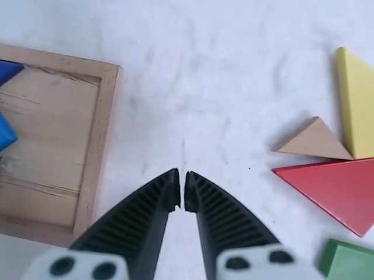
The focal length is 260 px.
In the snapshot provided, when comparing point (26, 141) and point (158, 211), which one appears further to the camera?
point (26, 141)

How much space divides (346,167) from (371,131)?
0.03 m

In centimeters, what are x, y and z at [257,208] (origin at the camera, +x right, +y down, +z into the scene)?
(4.7, 4.6, 17.0)

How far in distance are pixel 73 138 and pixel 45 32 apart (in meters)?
0.07

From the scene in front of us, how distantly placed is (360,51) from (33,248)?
0.800 feet

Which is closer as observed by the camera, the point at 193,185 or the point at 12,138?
the point at 193,185

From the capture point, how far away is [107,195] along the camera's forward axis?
17.5cm

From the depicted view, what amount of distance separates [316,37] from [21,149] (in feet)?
0.65

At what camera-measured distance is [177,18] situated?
0.17m

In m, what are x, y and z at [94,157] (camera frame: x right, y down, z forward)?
(-0.057, 0.014, 0.170)

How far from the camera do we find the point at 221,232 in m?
0.09

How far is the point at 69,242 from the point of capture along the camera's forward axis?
17.3cm

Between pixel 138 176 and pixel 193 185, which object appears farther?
pixel 138 176

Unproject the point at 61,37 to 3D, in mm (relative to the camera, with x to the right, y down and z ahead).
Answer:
(-79, -63, 171)

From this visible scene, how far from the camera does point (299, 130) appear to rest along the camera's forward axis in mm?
161

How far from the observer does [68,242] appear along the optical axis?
6.81 inches

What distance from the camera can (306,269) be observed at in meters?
0.07

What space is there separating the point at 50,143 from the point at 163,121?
0.07 metres

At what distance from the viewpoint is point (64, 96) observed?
0.17 m

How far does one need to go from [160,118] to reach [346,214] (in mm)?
127

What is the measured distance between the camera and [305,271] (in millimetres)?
72
